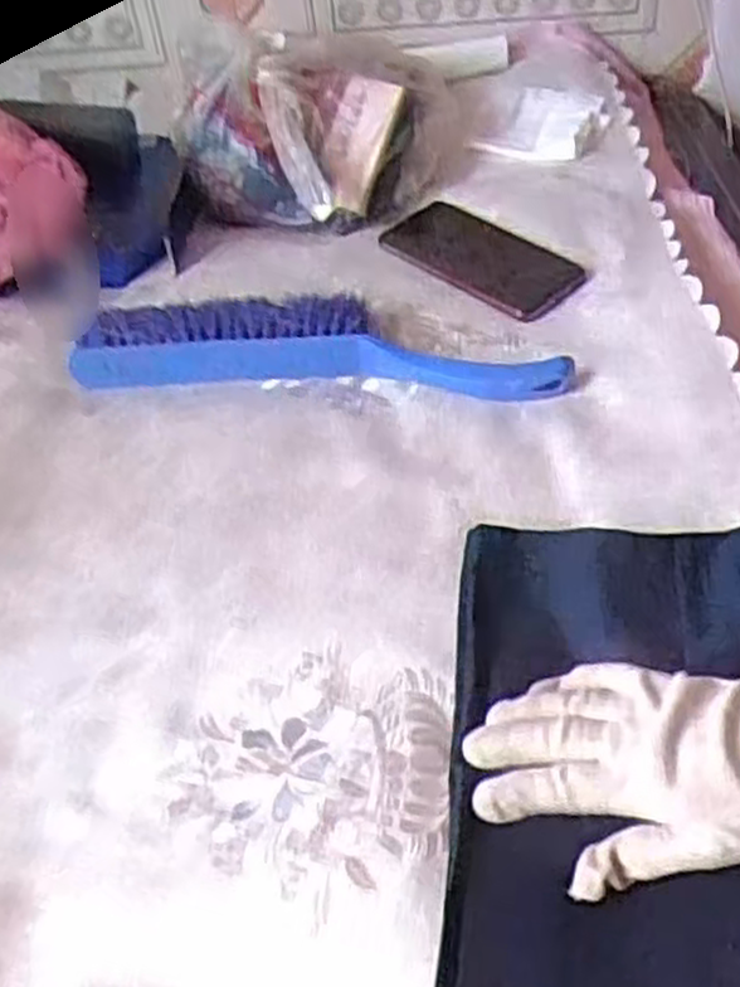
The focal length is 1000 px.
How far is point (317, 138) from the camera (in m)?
0.82
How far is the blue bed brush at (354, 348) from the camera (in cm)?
71.8
